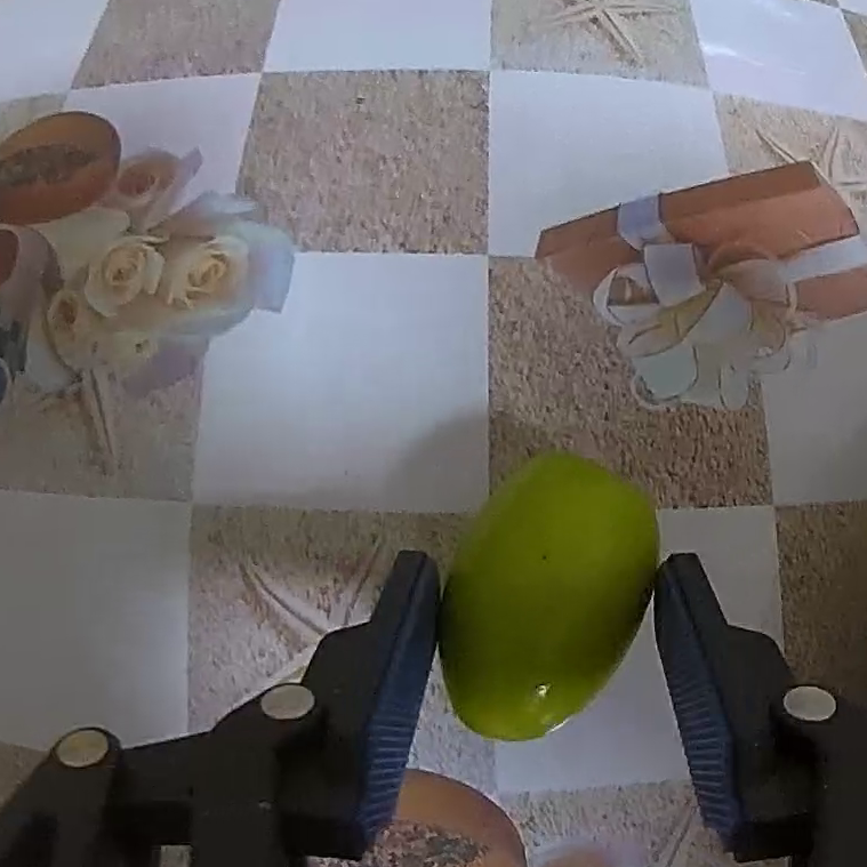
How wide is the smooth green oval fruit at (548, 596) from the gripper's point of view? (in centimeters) 3 centimeters
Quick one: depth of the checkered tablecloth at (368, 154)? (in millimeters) 172 millimeters
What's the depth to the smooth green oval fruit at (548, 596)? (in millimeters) 110 millimeters
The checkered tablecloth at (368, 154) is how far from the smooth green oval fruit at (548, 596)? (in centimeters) 12 centimeters
